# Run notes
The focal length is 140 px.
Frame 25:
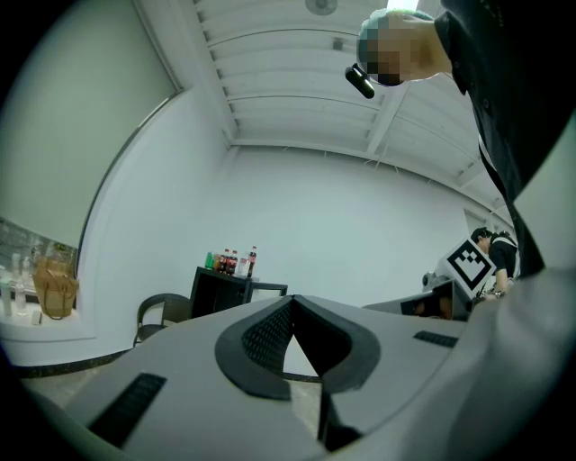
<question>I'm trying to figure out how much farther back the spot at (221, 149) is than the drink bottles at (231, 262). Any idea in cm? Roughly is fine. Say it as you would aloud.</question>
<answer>eighty centimetres</answer>
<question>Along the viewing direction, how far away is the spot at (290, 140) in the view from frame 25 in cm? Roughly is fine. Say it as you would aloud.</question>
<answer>one hundred sixty-three centimetres</answer>
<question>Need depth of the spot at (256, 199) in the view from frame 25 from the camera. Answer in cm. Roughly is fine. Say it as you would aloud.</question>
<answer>one hundred fifty-nine centimetres</answer>
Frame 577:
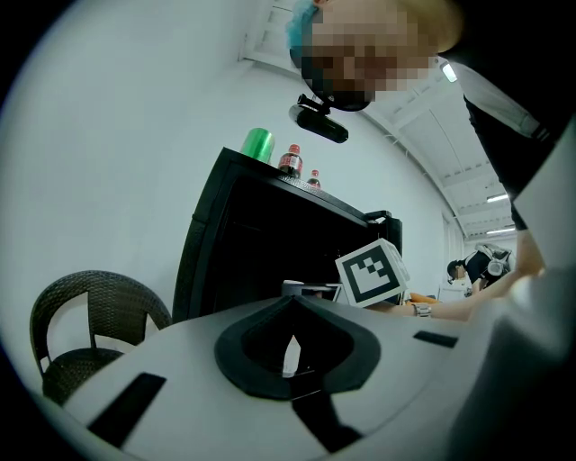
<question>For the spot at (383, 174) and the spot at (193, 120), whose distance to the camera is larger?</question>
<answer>the spot at (383, 174)</answer>
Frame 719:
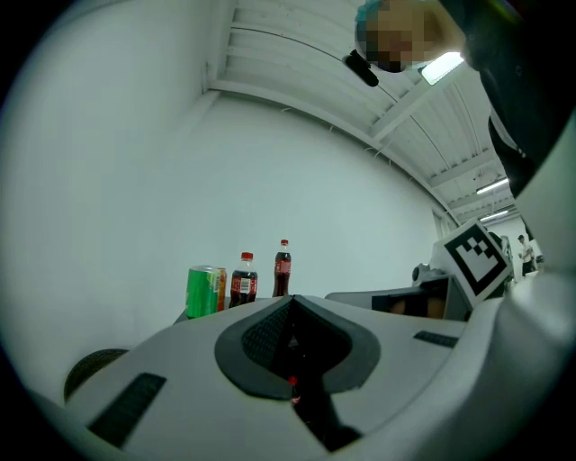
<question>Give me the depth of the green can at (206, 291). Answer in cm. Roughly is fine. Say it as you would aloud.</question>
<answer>twenty-two centimetres</answer>
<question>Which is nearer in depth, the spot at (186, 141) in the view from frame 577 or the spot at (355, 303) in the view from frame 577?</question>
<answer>the spot at (355, 303) in the view from frame 577</answer>
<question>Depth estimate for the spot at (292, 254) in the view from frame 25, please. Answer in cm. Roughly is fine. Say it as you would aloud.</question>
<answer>one hundred thirty-seven centimetres</answer>
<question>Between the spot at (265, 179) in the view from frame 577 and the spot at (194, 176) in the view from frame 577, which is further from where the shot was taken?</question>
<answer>the spot at (194, 176) in the view from frame 577</answer>
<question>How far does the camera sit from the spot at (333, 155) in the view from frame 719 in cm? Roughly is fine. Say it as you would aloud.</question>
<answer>one hundred twenty-eight centimetres</answer>
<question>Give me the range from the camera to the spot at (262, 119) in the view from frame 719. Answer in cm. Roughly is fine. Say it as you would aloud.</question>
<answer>one hundred nine centimetres</answer>
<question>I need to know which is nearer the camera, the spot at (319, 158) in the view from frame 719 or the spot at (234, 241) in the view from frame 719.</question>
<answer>the spot at (234, 241) in the view from frame 719</answer>
